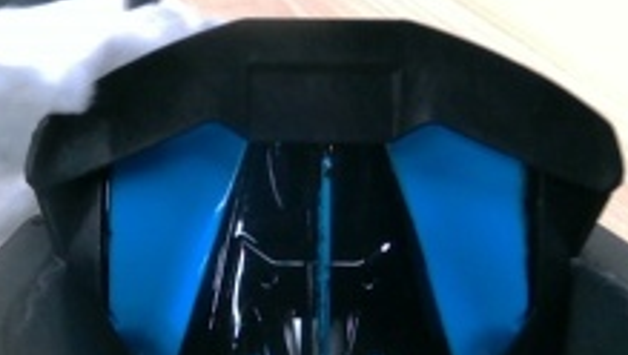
Input: Depth to the point at <53, 70>, please.
[A] 3.3 cm
[B] 6.7 cm
Output: [B]
Input: Range to the point at <219, 50>?
[A] 16.4 cm
[B] 6.6 cm
[C] 10.4 cm
Output: [B]
Input: what is distance of the point at <196, 353> to the camera
[A] 15.8 cm
[B] 7.3 cm
Output: [B]
Input: How far is the point at <600, 30> from me, looking through this camera?
[A] 13.2 cm
[B] 26.5 cm
Output: [B]
Input: Depth estimate for the point at <276, 113>, please.
[A] 6.8 cm
[B] 13.2 cm
Output: [A]
Input: Is the point at <10, 299> farther from the camera than the point at <623, 38>, or is it the other way around?
[A] the point at <10, 299>
[B] the point at <623, 38>
Output: [B]
Input: Find the distance between the point at <600, 30> and the point at <53, 70>.
[A] 6.6 cm
[B] 24.8 cm
[C] 15.9 cm
[D] 10.2 cm
Output: [B]
